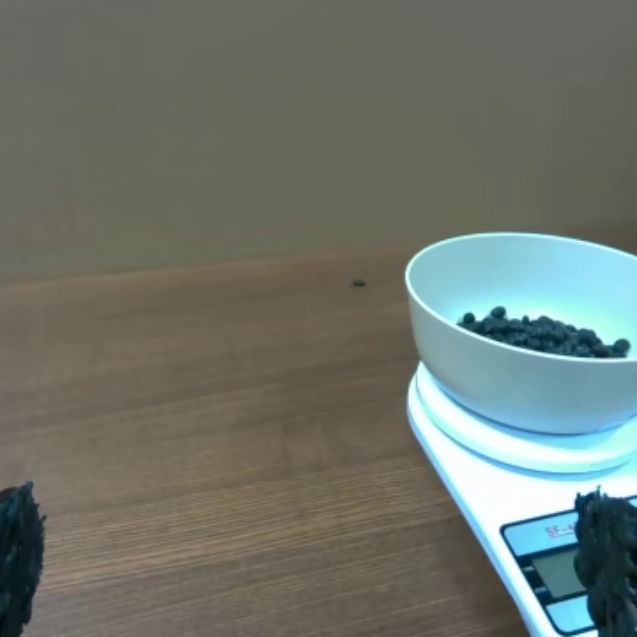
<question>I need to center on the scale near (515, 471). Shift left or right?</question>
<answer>Right.</answer>
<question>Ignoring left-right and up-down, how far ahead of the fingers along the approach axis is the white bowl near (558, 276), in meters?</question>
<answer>0.301 m.</answer>
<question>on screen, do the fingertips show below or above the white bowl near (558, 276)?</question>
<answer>Below.</answer>
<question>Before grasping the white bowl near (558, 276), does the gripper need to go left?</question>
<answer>No.</answer>
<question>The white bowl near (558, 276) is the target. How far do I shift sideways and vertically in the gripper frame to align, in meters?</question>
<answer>Right by 0.165 m / down by 0.077 m.</answer>
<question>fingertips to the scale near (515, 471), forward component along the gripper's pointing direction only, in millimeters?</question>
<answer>171 mm.</answer>
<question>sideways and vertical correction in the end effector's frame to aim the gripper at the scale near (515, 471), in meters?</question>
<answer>Right by 0.105 m / down by 0.137 m.</answer>
